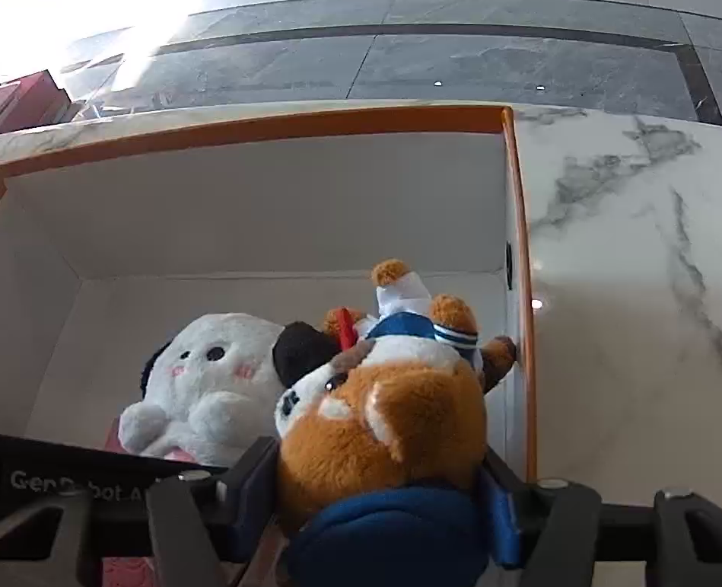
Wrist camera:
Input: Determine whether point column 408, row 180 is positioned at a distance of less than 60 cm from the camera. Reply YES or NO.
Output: YES
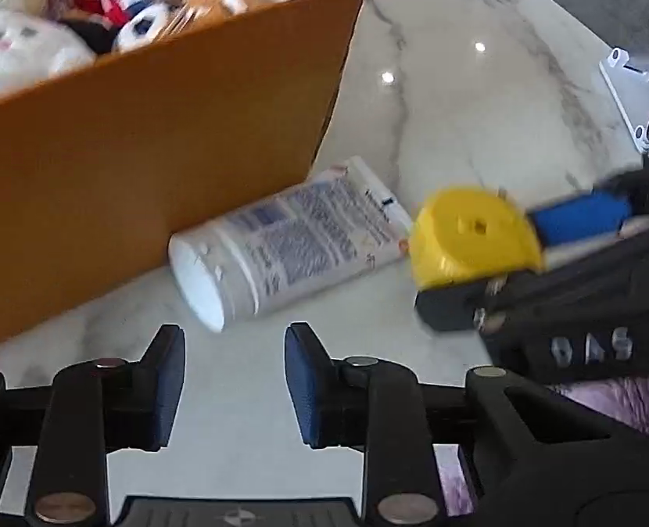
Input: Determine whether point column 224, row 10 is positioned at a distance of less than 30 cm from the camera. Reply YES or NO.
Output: YES
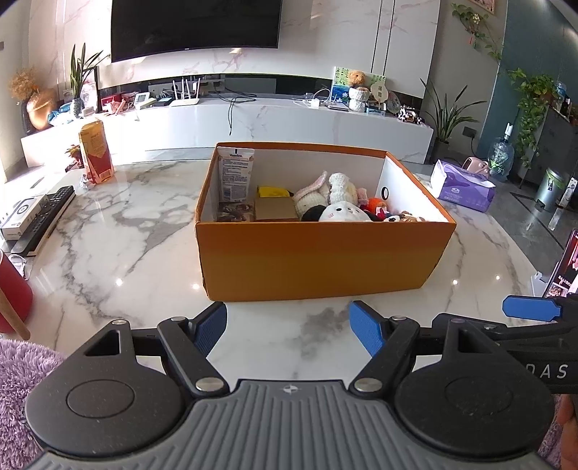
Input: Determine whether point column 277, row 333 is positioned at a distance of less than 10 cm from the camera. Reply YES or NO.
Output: NO
